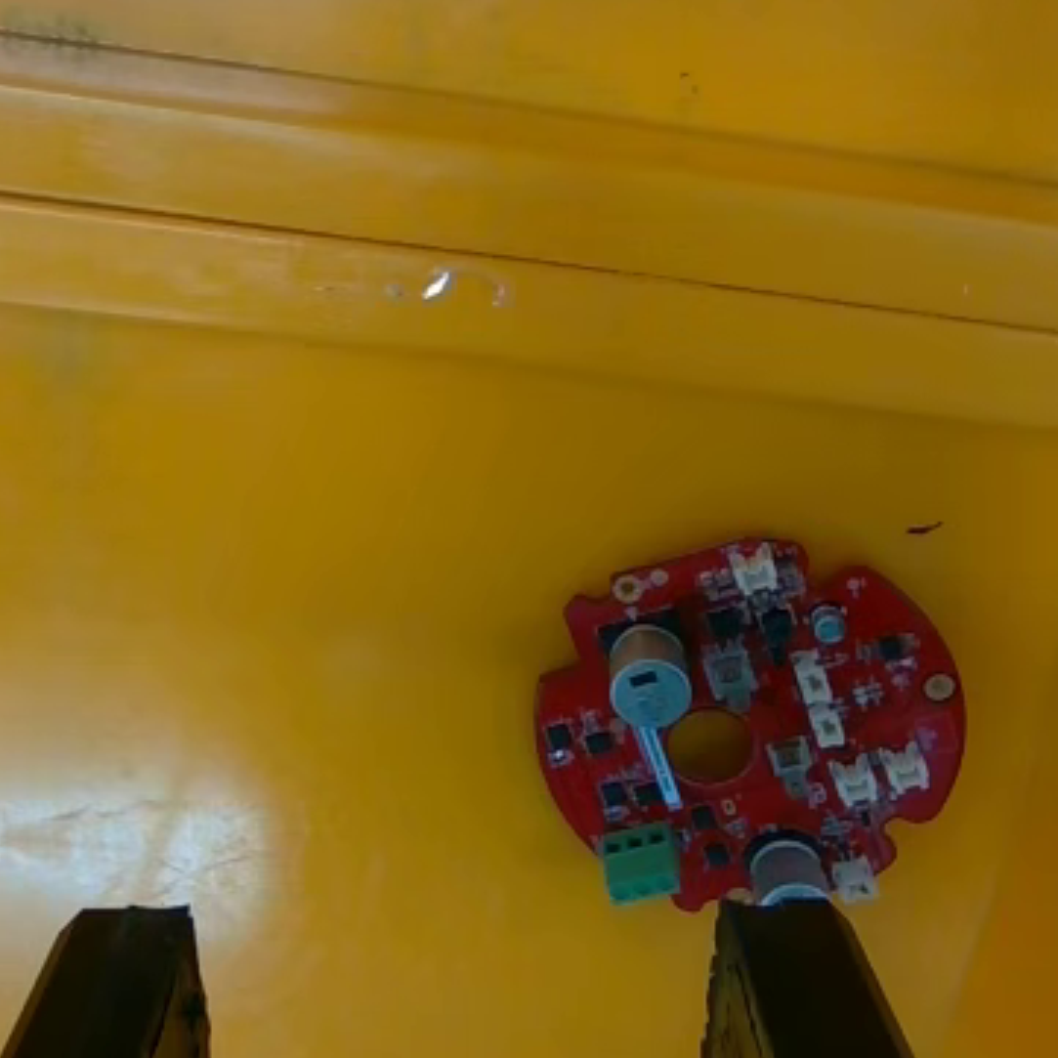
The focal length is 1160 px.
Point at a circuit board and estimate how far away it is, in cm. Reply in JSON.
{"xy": [836, 713], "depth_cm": 23.9}
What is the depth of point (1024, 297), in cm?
16.8
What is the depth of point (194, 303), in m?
0.163
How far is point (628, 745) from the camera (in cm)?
25.4
